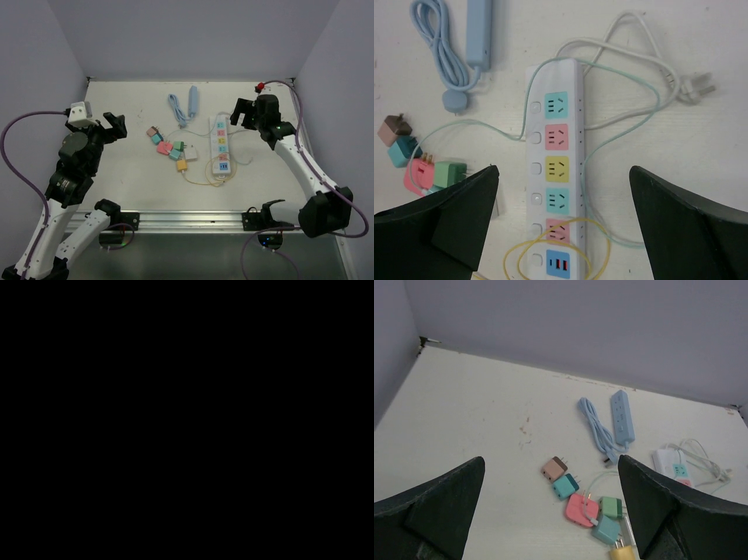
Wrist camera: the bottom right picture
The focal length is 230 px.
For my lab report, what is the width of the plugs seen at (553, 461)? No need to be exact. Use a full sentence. The breadth of the plugs seen at (553, 461) is about 2 inches.
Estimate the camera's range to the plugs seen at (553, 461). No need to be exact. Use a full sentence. The z-distance from the camera to the plugs seen at (553, 461) is 20 inches.
